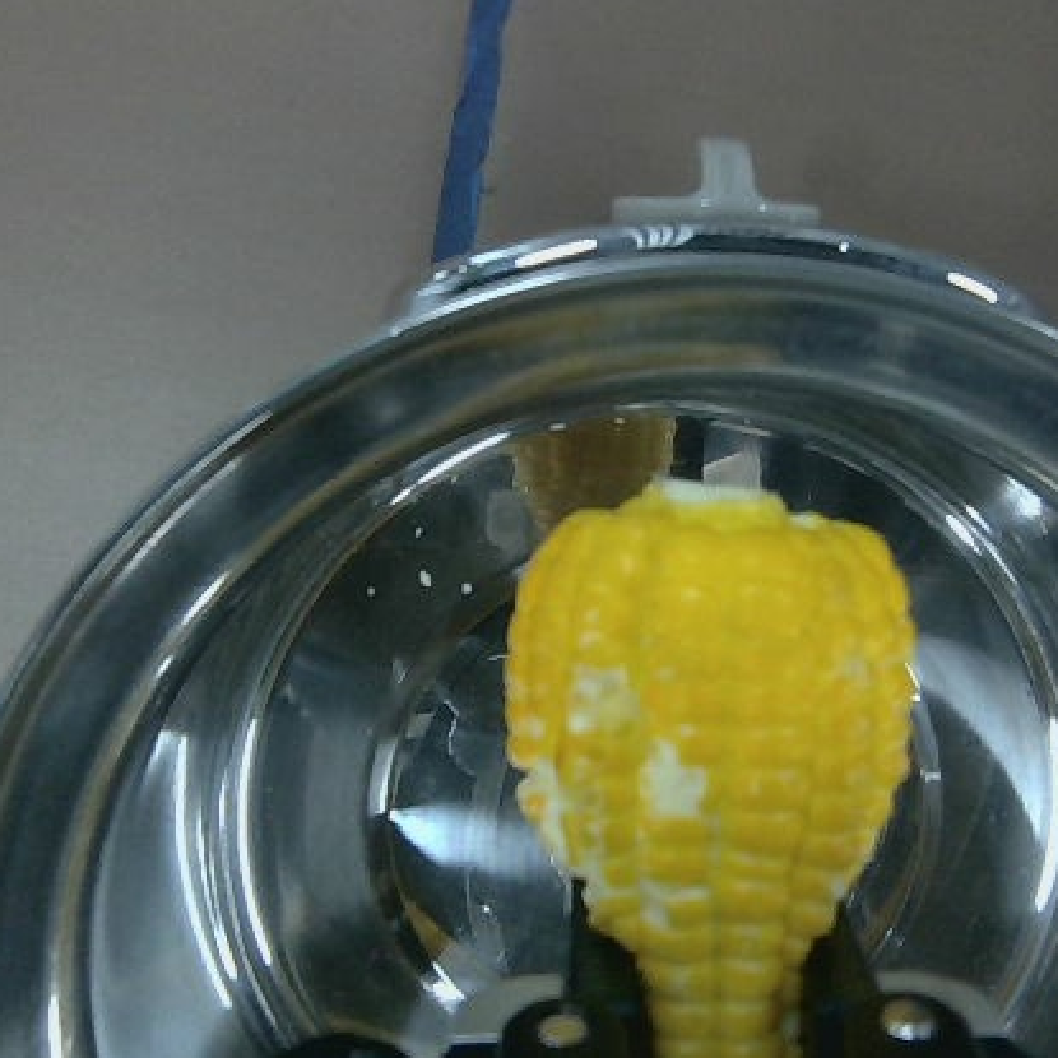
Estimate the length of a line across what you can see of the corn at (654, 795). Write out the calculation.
Physical span: about 4.2 cm
Edges: (518, 790), (890, 805)
Apparent span = sqrt((890 - 518)^2 + (805 - 790)^2) = 372 px
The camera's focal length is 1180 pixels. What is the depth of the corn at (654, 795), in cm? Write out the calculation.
Distance from the camera = focal length * physical span / apparent span = 1180 * 4.2 / 372 = 13.3 cm
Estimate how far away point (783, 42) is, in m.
0.296
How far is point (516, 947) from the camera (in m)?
0.267
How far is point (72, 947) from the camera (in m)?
0.186
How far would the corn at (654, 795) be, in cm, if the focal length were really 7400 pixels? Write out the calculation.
Distance from the camera = focal length * physical span / apparent span = 7400 * 4.2 / 372 = 83.5 cm
